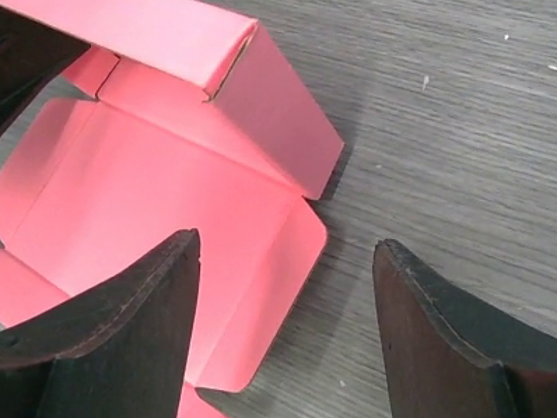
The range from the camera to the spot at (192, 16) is 14 centimeters.
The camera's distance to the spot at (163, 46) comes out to 14 centimeters.
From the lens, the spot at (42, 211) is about 24 centimeters away.
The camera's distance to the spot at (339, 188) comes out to 21 centimeters.
